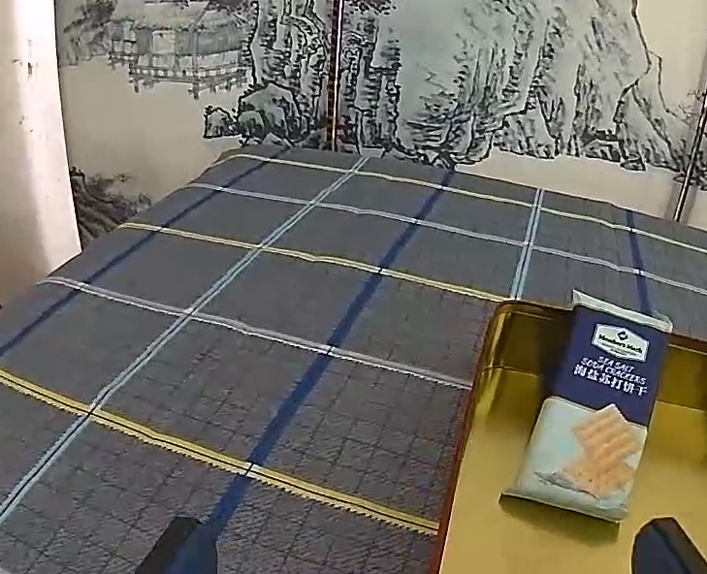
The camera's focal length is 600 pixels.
[INFO] the spot at pixel x=450, y=383 depth value: 344mm.
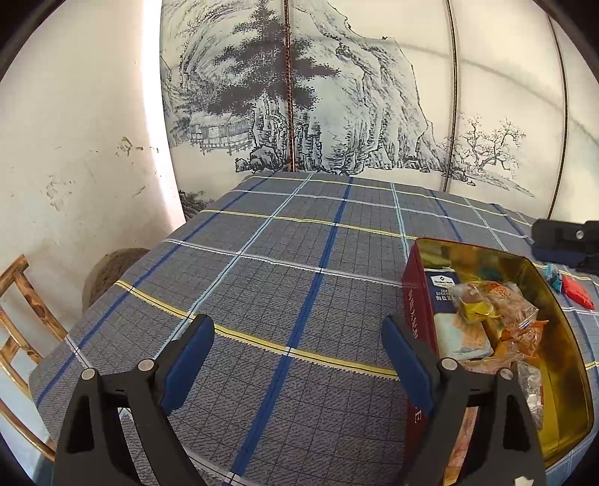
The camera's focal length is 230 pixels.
[INFO] the spot at pixel x=259, y=206 depth value: 415mm.
